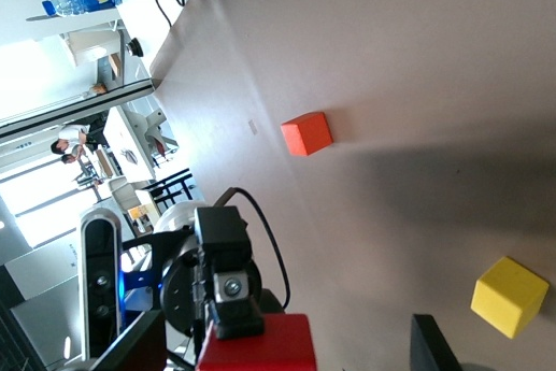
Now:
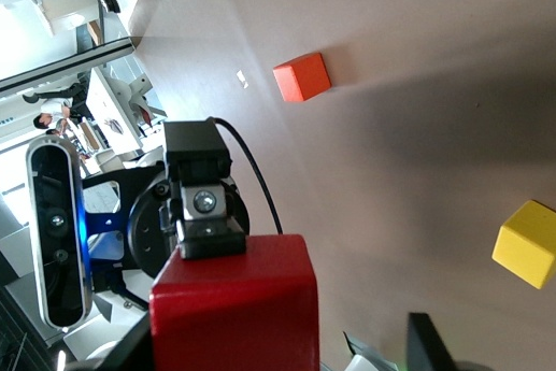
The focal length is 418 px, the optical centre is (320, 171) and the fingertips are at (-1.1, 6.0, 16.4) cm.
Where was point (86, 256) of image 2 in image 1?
[123, 310]
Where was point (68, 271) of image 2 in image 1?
[109, 325]
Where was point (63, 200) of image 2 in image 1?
[108, 263]
